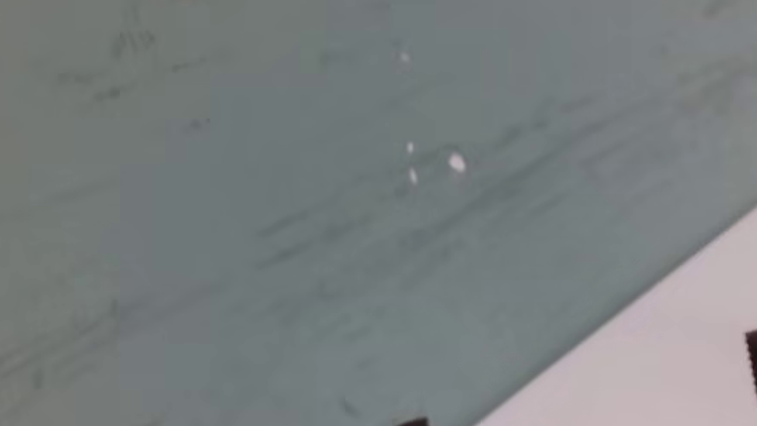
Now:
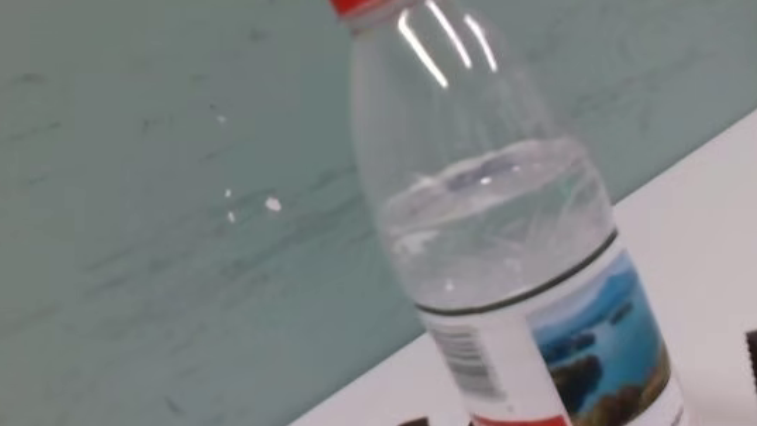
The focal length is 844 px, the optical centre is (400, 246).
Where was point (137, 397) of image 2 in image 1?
[307, 396]
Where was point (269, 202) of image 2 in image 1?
[453, 160]
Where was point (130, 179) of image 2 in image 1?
[305, 124]
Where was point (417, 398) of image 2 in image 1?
[650, 400]
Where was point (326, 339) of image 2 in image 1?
[508, 328]
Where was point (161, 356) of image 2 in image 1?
[334, 346]
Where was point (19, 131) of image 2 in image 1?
[182, 56]
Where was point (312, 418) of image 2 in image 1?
[500, 424]
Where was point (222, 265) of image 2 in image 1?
[401, 236]
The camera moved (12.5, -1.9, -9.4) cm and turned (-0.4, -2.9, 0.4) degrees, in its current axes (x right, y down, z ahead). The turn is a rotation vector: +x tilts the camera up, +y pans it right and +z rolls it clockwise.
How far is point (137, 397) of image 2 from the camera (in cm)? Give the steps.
In image 1: (307, 396)
Lens distortion: small
Without the rotation = (307, 396) rotated by (0.4, 2.9, -0.4) degrees = (351, 390)
Shift in x = 351 - 137 = 214 px
Pixels from centre = 351 - 400 = -49 px
Depth = (focal length * move right - pixels from centre * move ahead) / shift = (844 * 12.5 - (-49) * (-9.4)) / 214 = (10550 - 460.6) / 214 = 10089.4 / 214 = 47.1 cm
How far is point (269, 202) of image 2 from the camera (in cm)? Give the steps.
In image 1: (453, 160)
Lens distortion: small
Without the rotation = (453, 160) rotated by (0.4, 2.9, -0.4) degrees = (495, 153)
Shift in x = 495 - 269 = 226 px
Pixels from centre = 495 - 400 = 95 px
Depth = (focal length * move right - pixels from centre * move ahead) / shift = (844 * 12.5 - 95 * (-9.4)) / 226 = (10550 - (-893)) / 226 = 11443 / 226 = 50.6 cm
